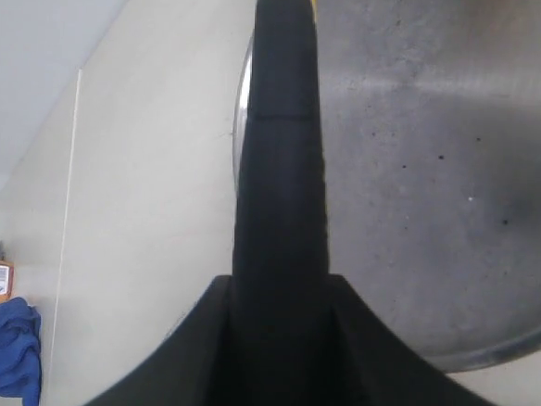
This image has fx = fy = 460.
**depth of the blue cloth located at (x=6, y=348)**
66.1 centimeters

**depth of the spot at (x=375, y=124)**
18.3 centimeters

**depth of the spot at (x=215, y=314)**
9.5 centimeters

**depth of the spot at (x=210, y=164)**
30.5 centimeters

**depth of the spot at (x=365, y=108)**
18.8 centimeters

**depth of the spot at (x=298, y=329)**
8.6 centimeters

